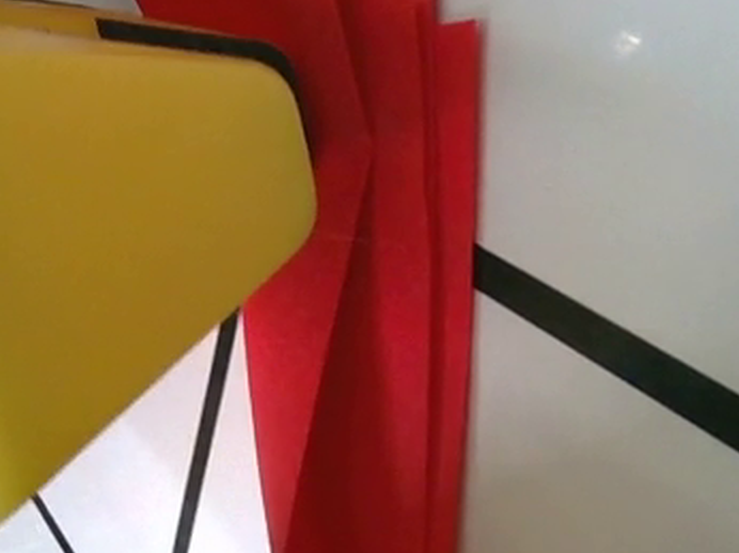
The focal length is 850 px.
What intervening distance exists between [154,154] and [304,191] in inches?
0.75

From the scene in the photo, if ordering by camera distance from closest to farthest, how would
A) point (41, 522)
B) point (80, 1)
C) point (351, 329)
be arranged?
point (351, 329), point (80, 1), point (41, 522)

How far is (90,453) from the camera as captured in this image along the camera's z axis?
0.15 meters

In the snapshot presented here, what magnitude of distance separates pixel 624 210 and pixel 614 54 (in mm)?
12

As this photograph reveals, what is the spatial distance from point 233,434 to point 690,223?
0.07 meters

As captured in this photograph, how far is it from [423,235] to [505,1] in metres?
0.02

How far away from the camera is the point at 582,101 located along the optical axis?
0.07 meters

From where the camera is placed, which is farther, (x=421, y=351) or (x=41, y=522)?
(x=41, y=522)

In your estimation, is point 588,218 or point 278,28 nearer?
point 588,218

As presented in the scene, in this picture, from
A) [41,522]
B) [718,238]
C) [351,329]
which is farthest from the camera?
[41,522]

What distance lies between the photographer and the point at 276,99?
74mm

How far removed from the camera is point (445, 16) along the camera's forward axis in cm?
8.4

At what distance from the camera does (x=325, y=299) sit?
0.10 m

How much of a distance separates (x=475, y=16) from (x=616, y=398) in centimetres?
3.7

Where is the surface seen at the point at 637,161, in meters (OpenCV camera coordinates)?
(0.021, -0.009, 0.071)

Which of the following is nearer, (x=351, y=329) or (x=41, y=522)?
(x=351, y=329)

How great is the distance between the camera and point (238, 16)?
0.339 feet

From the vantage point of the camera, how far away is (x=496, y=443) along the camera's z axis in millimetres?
83

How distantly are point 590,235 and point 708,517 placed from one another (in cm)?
2.4

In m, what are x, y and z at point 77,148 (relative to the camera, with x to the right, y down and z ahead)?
(-0.020, -0.009, 0.056)

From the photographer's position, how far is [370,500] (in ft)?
0.29

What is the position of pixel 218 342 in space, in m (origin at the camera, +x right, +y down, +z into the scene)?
(-0.021, 0.009, 0.117)

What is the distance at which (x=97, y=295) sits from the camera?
5.8 centimetres
